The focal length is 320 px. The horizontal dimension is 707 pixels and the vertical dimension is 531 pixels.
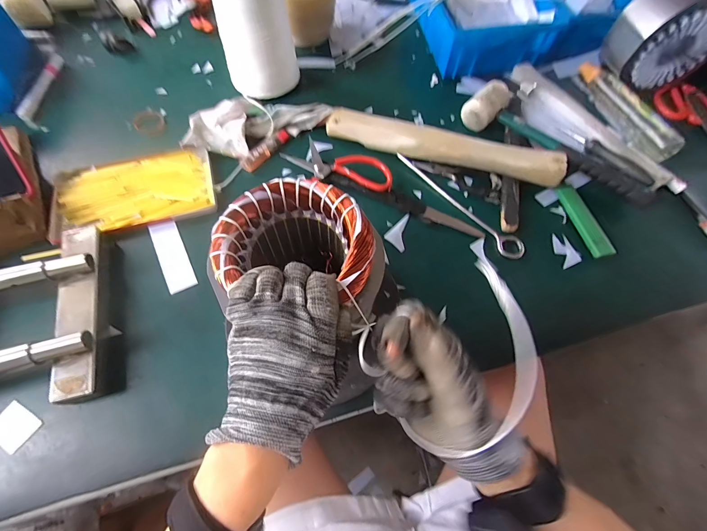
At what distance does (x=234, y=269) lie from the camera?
24.4 cm

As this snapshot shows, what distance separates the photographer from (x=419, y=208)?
441 millimetres

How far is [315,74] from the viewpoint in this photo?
1.890 feet

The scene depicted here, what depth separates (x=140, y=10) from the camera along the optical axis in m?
0.605

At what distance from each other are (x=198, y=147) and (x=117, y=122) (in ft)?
0.511

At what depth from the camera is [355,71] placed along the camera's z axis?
22.93 inches

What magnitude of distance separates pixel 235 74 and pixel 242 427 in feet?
1.705

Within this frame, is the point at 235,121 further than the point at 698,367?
No

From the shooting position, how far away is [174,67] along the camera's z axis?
1.835 feet

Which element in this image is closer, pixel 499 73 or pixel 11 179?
pixel 11 179

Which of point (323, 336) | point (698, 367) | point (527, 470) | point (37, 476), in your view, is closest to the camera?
point (323, 336)

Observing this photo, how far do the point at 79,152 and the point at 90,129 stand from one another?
0.164ft

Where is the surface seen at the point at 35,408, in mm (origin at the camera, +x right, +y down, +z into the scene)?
(-318, 143, 320)

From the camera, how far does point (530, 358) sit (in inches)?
7.89

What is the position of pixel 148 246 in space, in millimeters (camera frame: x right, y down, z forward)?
(-257, -24, 402)

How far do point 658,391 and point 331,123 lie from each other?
140.1 centimetres

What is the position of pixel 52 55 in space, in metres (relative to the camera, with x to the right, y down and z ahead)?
(-0.502, -0.350, 0.532)

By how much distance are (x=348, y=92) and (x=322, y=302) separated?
47.6 cm

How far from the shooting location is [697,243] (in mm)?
432

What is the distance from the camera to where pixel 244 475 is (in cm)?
19.5

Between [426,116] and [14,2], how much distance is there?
724mm

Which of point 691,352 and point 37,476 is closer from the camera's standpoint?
point 37,476

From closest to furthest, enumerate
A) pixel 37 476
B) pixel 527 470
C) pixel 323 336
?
pixel 323 336, pixel 527 470, pixel 37 476
